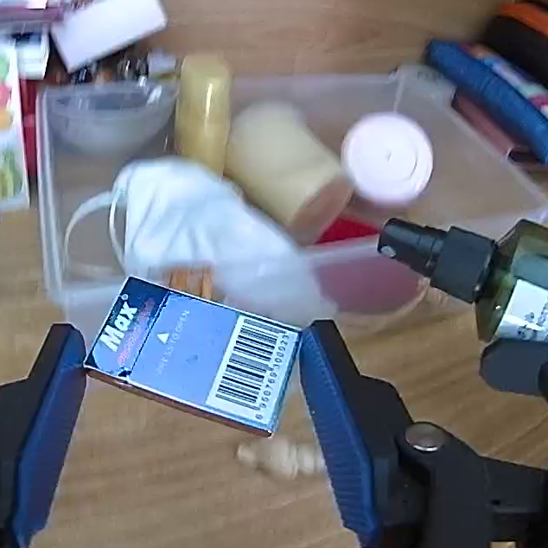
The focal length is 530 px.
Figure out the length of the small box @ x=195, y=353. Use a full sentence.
Judging from the image, the small box @ x=195, y=353 is about 4.6 centimeters long.
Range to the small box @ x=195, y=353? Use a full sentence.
The small box @ x=195, y=353 appears at a camera distance of 11.9 centimeters.
